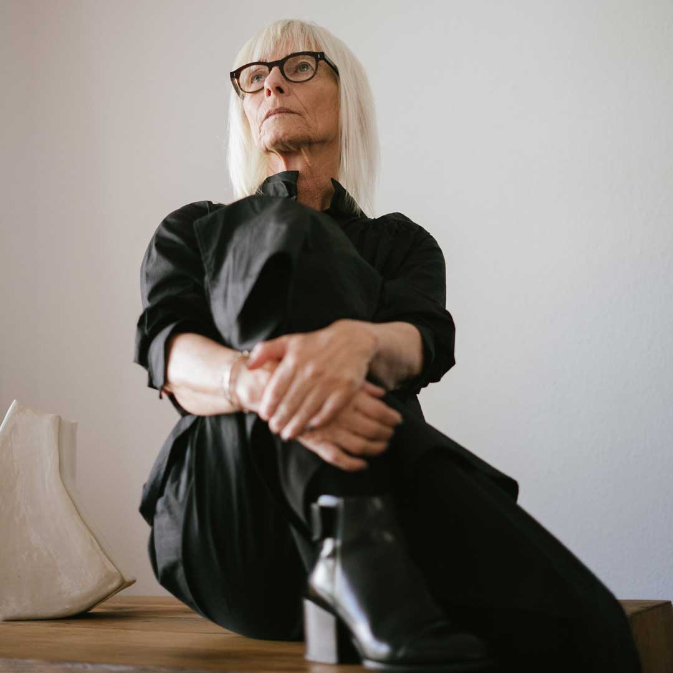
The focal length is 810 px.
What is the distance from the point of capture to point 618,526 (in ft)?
5.83

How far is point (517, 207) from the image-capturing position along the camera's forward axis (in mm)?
1942

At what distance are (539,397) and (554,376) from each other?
59 mm

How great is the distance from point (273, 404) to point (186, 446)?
0.75 ft

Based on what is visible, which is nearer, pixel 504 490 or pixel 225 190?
pixel 504 490

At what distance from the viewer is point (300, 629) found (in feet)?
3.00

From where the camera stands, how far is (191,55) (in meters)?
2.40

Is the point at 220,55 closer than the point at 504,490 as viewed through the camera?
No

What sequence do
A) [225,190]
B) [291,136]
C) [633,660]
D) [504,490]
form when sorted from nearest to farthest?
1. [633,660]
2. [504,490]
3. [291,136]
4. [225,190]

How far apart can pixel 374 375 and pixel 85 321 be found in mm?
1715

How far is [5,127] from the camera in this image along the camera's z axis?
2.42 m

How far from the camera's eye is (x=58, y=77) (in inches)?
98.8

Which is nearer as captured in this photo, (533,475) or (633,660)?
(633,660)

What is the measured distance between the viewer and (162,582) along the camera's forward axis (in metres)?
0.96

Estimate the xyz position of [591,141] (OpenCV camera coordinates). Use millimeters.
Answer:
(587, -448, 1872)

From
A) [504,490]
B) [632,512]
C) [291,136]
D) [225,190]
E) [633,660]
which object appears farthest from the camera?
[225,190]

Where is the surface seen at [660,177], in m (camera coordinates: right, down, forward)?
(0.72, -0.35, 1.80)

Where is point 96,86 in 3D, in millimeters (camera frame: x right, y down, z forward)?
(-733, -764, 2482)

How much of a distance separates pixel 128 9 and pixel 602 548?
203cm

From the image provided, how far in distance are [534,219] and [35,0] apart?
67.6 inches

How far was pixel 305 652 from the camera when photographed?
83 centimetres

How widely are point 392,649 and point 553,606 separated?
7.1 inches

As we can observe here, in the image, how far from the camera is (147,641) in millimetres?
971
